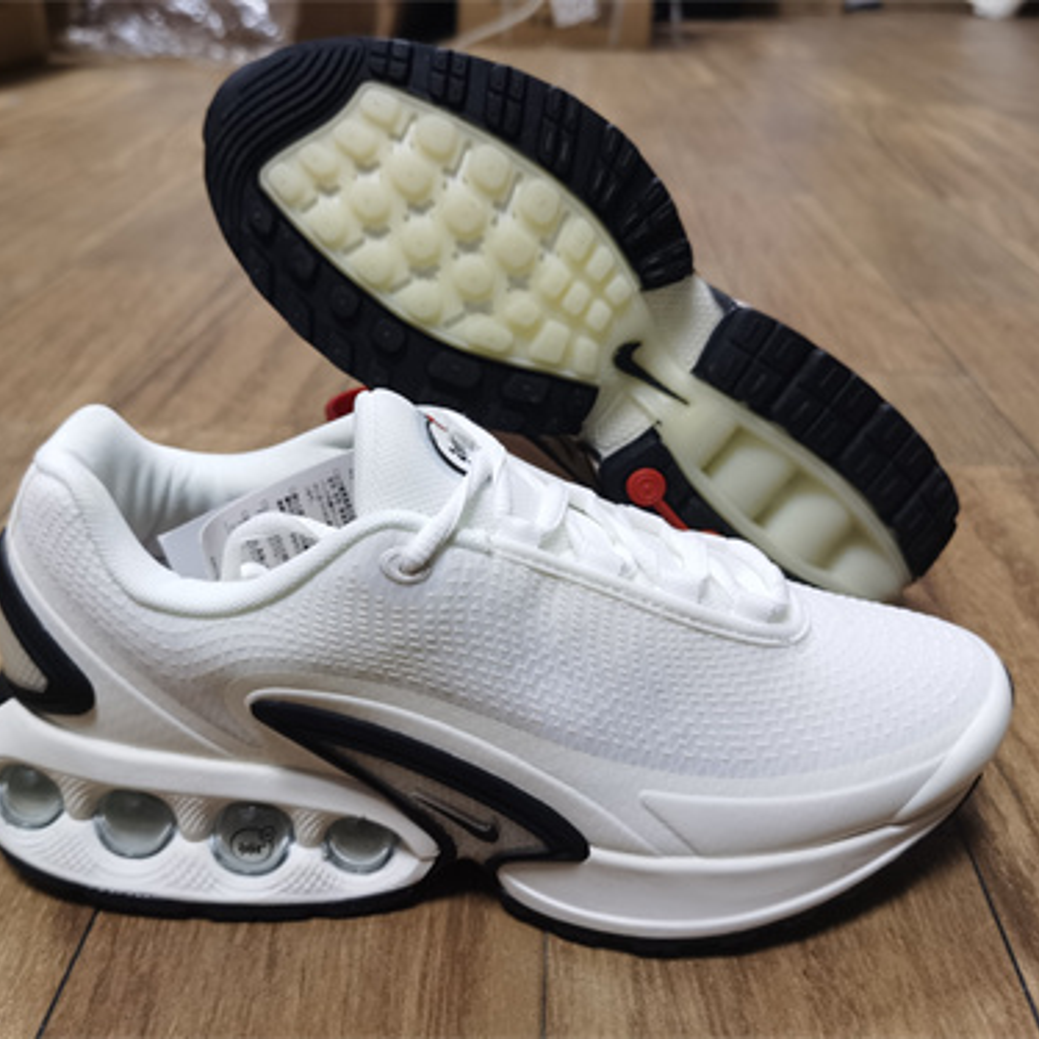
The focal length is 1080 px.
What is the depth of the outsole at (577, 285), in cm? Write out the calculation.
Edge pixels: (201, 138), (952, 485)
Physical span parallel to the image plane ≈ 31.2 cm
Span in the image = √((952 − 201)² + (485 − 138)²) = 827 px
Distance from the camera = focal length × physical span / span in the image = 1080 × 31.2 / 827 = 40.7 cm
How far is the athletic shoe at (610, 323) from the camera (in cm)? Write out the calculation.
Edge pixels: (201, 138), (952, 485)
Physical span parallel to the image plane ≈ 31.2 cm
Span in the image = √((952 − 201)² + (485 − 138)²) = 827 px
Distance from the camera = focal length × physical span / span in the image = 1080 × 31.2 / 827 = 40.7 cm
